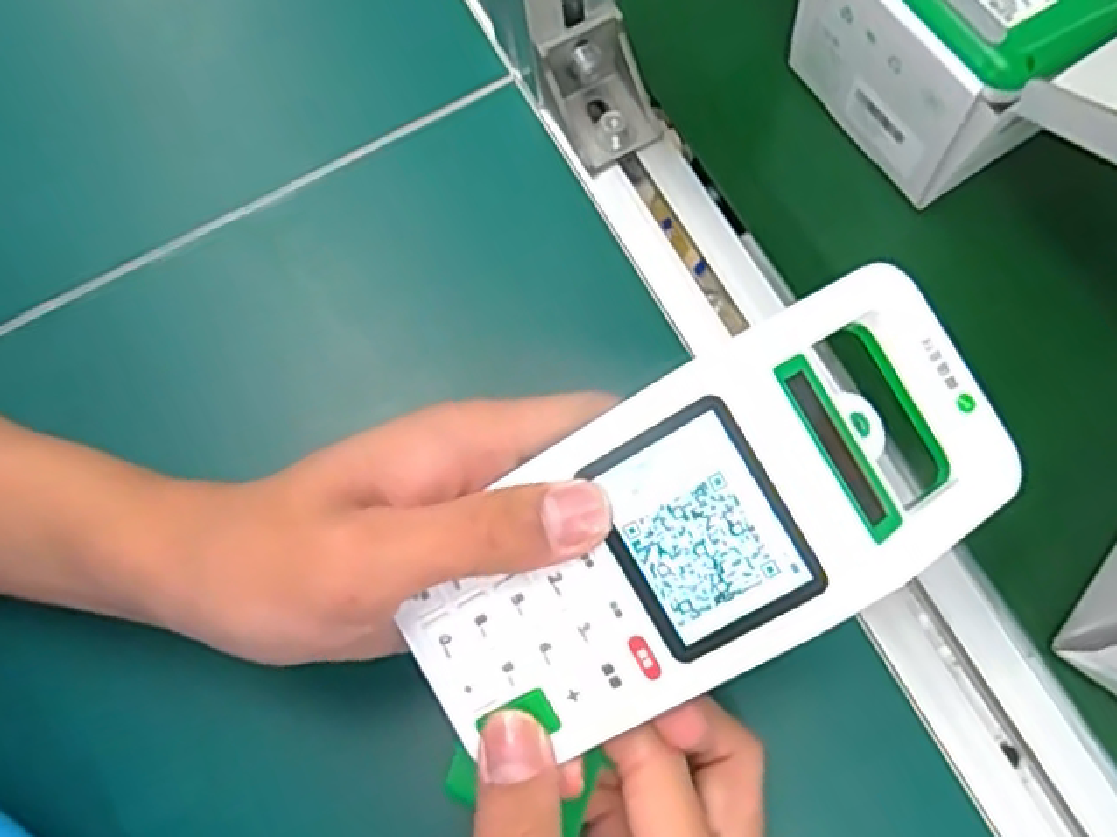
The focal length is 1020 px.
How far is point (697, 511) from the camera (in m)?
0.24
